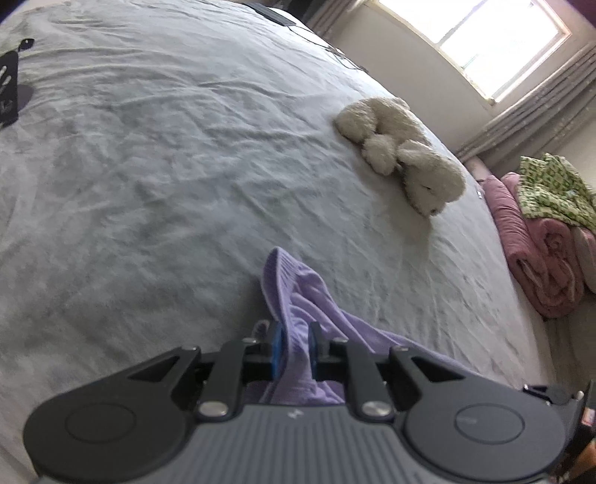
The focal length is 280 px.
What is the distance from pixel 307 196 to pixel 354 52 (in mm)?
2310

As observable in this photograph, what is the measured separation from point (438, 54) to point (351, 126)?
2.10m

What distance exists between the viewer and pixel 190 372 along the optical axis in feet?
0.26

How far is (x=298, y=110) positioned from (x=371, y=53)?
6.877 feet

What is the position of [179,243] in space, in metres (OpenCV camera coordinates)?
(-0.083, -0.014, 0.190)

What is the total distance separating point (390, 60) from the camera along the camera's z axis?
1.75m

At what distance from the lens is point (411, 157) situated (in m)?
0.42

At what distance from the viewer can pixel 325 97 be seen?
531 millimetres

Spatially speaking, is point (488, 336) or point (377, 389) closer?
point (377, 389)

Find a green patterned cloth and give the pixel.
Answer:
[554, 189]

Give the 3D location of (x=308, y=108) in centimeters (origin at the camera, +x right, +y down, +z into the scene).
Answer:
(2.6, -27.3, 44.2)

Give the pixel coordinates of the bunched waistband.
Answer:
[294,297]

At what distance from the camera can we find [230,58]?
41.0 cm

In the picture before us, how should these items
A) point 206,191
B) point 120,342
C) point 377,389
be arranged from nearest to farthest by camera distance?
point 377,389 < point 120,342 < point 206,191

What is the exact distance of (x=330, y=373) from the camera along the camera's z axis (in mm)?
100

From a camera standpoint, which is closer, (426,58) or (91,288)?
(91,288)

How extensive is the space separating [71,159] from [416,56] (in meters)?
2.46

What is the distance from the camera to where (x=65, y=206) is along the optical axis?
0.15 meters

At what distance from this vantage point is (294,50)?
684mm

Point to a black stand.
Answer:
(7, 89)
